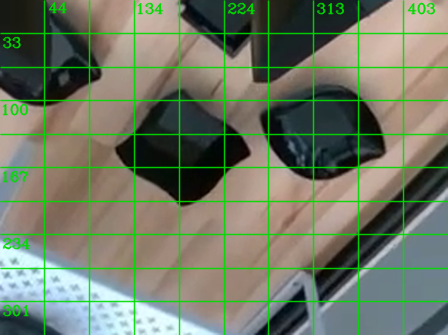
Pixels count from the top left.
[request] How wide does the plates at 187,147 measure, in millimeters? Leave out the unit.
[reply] 83
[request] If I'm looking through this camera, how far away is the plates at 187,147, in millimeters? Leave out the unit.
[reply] 475
